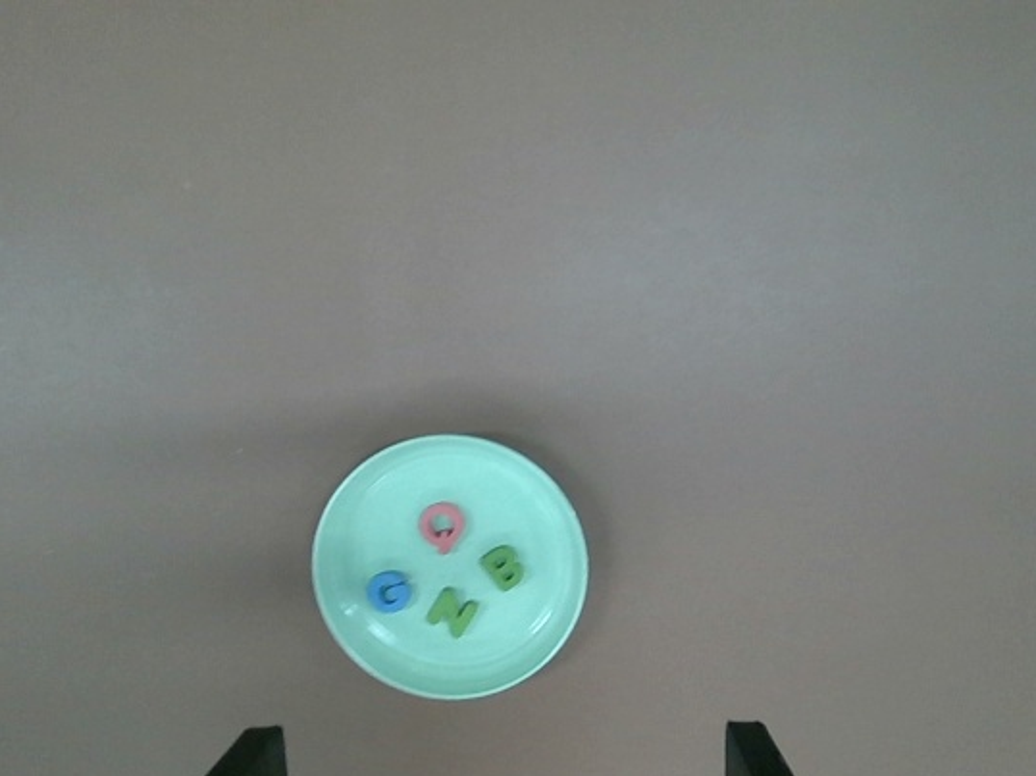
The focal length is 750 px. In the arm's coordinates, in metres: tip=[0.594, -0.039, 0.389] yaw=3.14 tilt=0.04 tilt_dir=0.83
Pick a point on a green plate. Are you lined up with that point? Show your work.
Green plate: at (480, 605)
Going straight down, the gripper lands at: (548, 474)
Offset right in the image ≈ -0.054 m
Offset up in the image ≈ -0.104 m
Image right, in the arm's axes = (cos(yaw), sin(yaw)) = (cos(3.14), sin(3.14)) = (-1.000, 0.002)
Image up, in the arm's axes = (-sin(yaw), cos(yaw)) = (-0.002, -1.000)
Move = offset right × image right + offset up × image up = -0.054 × (-1.000, 0.002) + (-0.104) × (-0.002, -1.000) = (0.054, 0.104) m
New position = tip + move = (0.594, -0.039) + (0.054, 0.104) = (0.648, 0.065) m
Distance to move = √(0.054² + 0.104²) = 0.117 m
Lined up (within 0.02 m)? 0.117 ≥ 0.02, so no
